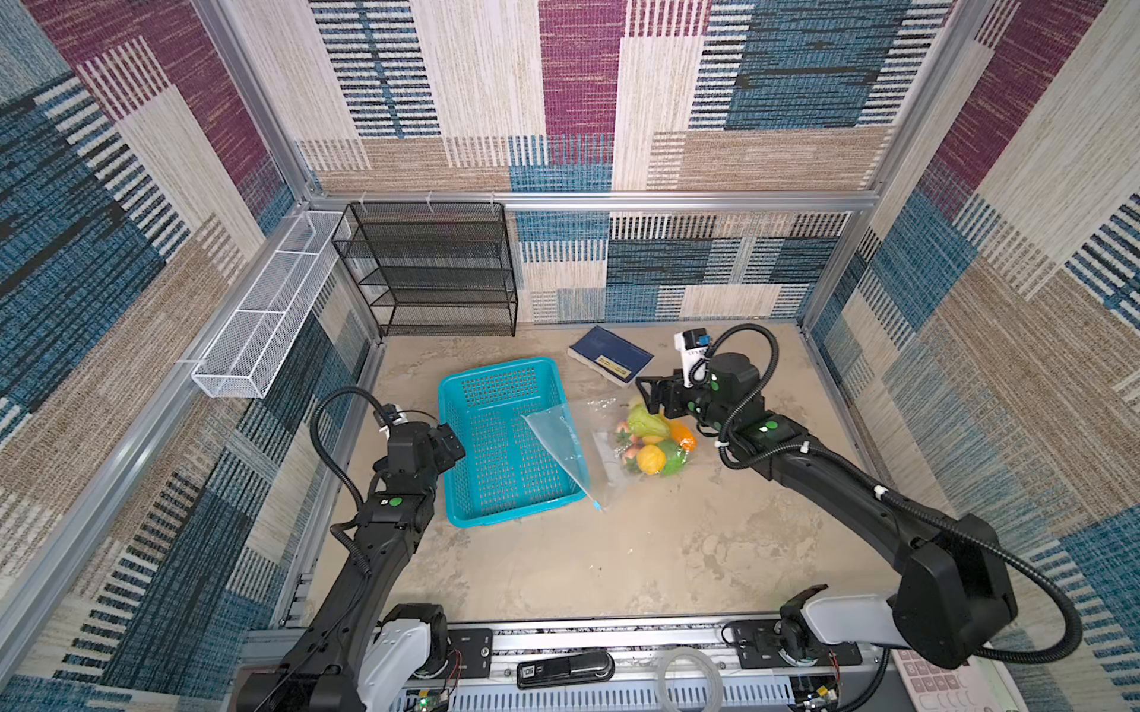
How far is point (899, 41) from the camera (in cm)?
75.9
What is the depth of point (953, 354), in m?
0.786
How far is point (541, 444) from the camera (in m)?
0.831
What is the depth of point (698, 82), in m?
0.799
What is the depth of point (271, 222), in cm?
85.9
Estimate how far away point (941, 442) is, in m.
0.820
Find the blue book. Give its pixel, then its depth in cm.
(610, 355), 114.4 cm
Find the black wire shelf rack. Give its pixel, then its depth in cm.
(423, 269), 111.8 cm
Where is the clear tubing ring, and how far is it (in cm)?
(663, 699), 71.0 cm
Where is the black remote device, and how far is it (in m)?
(598, 665), 0.688 m
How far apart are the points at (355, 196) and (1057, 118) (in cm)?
115.8
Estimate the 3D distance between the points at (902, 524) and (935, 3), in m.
0.832
